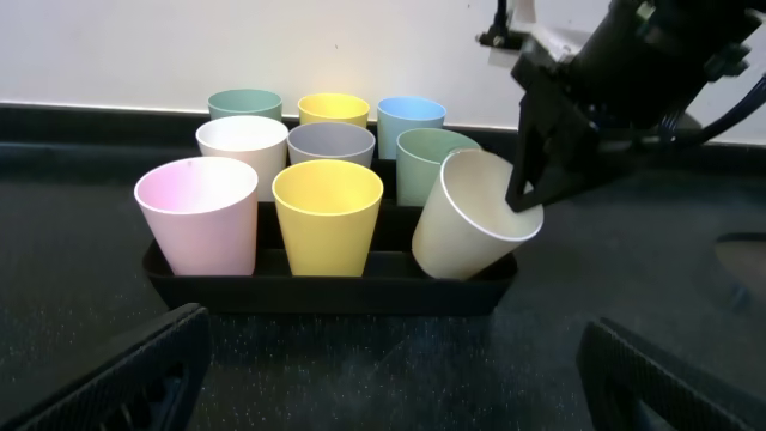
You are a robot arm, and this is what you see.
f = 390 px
Teleop here, how wide is the yellow cup near column 328, row 190 so I can set the jaws? I need it in mm.
=> About 63 mm across.
